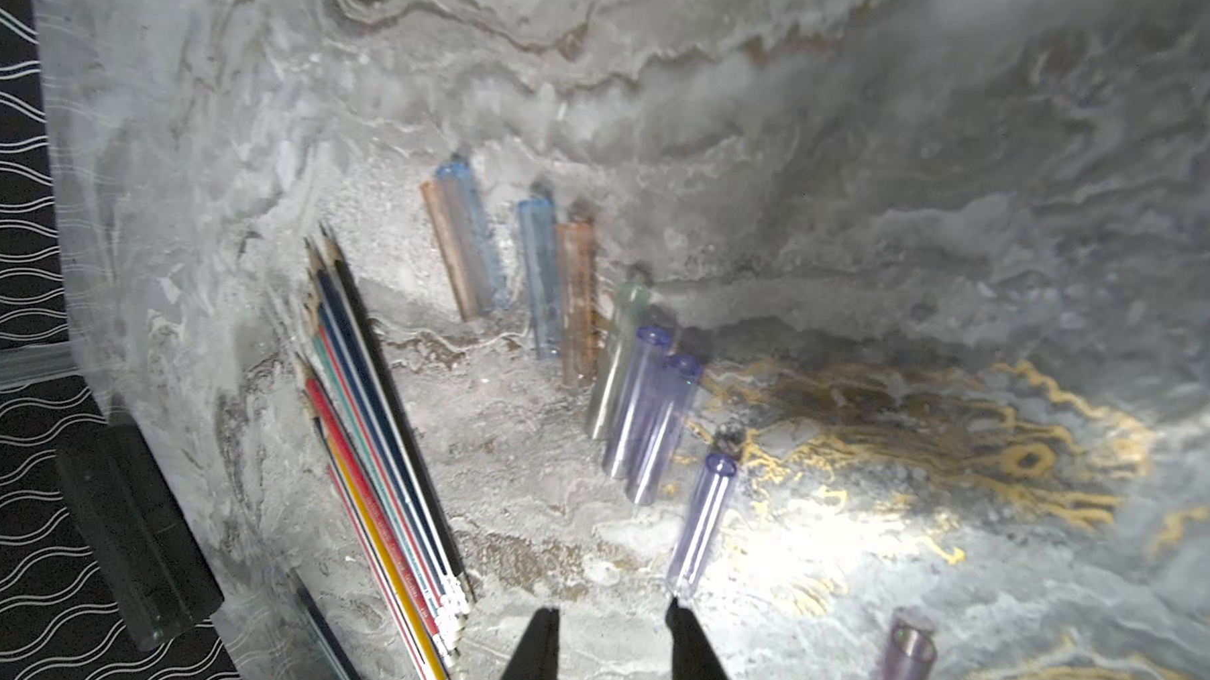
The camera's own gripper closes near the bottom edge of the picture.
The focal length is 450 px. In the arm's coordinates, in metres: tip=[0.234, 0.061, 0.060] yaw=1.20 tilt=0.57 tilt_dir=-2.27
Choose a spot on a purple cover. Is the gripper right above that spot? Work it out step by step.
Purple cover: pixel (701, 524)
Spot straight below the gripper: (714, 511)
Error right in the image ≈ -0.004 m
Error up in the image ≈ -0.006 m
Image right, in the arm's axes = (cos(yaw), sin(yaw)) = (cos(1.20), sin(1.20)) = (0.362, 0.932)
Image up, in the arm's axes = (-sin(yaw), cos(yaw)) = (-0.932, 0.362)
Move = error right × image right + error up × image up = -0.004 × (0.362, 0.932) + (-0.006) × (-0.932, 0.362) = (0.004, -0.006) m
New position = tip + move = (0.234, 0.061) + (0.004, -0.006) = (0.238, 0.055) m
Length of the move = √(0.004² + (-0.006)²) = 0.007 m
Lined up (within 0.02 m)? 0.007 < 0.02, so yes
